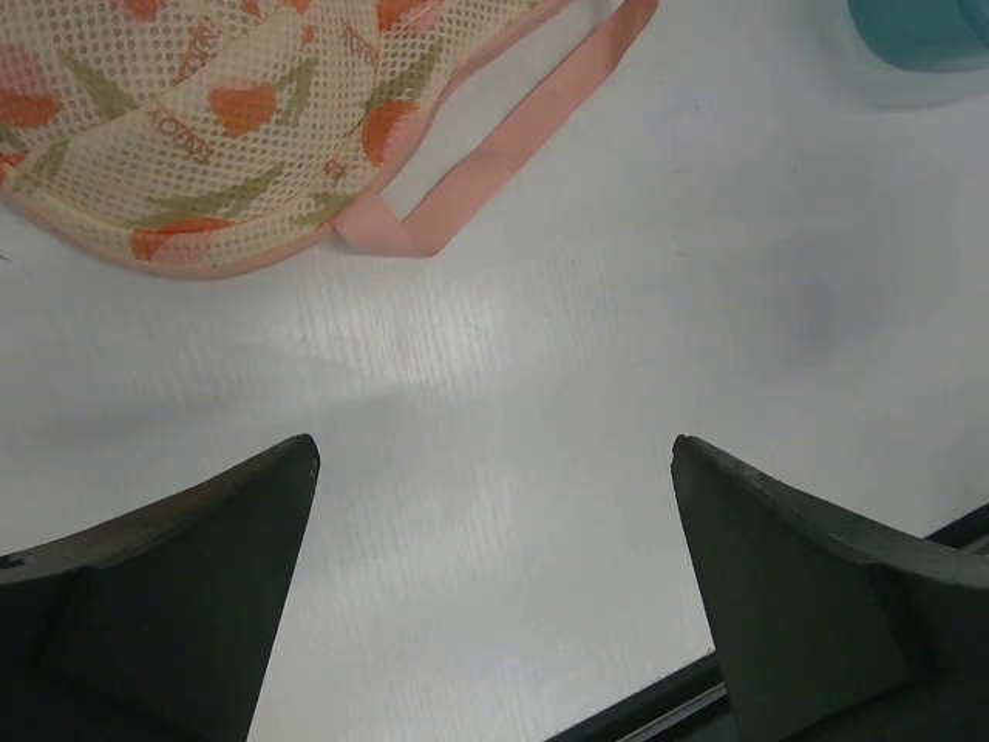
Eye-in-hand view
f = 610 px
From the tips of the fingers, how far forward along the approach axis is the bag at (187,138)? (Unit: cm)
=> 10.0 centimeters
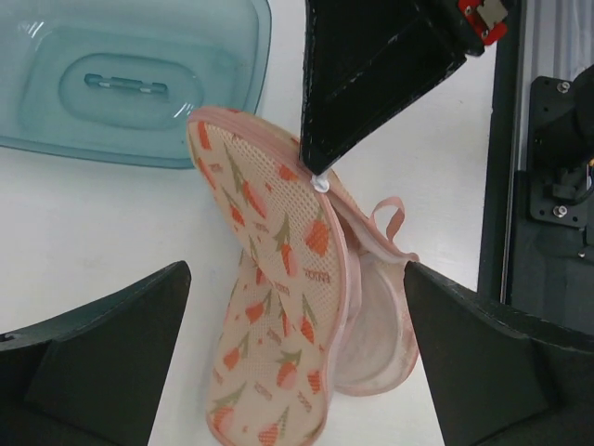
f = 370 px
From the tips of the fingers, how far forward along the approach axis is the bag at (318,324)? (Unit: cm)
=> 2.1 centimeters
